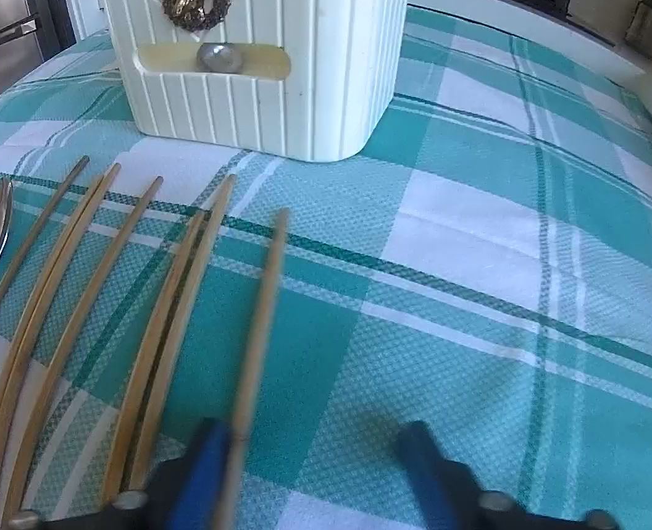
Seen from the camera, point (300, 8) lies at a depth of 0.135 metres.
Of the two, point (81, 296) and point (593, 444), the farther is point (81, 296).
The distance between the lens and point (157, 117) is 0.208 metres.
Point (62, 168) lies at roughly 0.207 metres from the camera.
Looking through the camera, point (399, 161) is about 0.210 metres away.
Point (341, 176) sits 0.198 metres from the camera.
